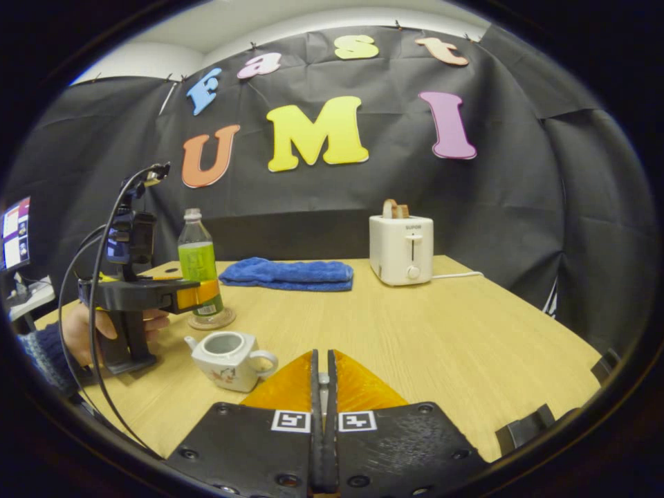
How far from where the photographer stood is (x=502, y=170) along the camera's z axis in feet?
1.703

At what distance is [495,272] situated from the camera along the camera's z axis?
23.53 inches

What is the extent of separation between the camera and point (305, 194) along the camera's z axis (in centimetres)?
72.8

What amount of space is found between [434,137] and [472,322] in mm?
631

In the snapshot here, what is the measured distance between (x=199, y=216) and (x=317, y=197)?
18.08 inches

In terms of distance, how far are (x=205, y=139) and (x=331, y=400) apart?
1.127 meters

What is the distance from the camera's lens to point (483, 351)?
0.198 meters

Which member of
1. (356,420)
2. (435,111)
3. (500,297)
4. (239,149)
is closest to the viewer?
(356,420)

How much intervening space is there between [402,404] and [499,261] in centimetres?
74.0

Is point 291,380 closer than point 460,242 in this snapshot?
Yes

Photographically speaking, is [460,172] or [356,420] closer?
[356,420]

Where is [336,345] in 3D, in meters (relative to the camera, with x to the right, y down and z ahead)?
(0.007, 0.144, 0.266)

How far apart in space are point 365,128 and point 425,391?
79.8 centimetres

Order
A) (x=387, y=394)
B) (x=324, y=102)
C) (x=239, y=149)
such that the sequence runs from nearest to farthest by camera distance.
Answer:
(x=387, y=394)
(x=324, y=102)
(x=239, y=149)

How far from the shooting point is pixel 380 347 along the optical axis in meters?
0.252

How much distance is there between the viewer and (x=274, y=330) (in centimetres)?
30.9

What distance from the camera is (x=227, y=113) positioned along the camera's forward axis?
75.2 centimetres

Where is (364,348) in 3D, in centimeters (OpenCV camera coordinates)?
(4.3, 14.4, 25.4)

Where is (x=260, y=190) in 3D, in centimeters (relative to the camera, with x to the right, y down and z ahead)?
(-26.1, -24.5, 75.7)

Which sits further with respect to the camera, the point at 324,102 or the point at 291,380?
the point at 324,102

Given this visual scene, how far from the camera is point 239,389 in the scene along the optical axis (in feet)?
0.530

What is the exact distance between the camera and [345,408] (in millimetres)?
74

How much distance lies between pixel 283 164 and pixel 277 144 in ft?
0.349
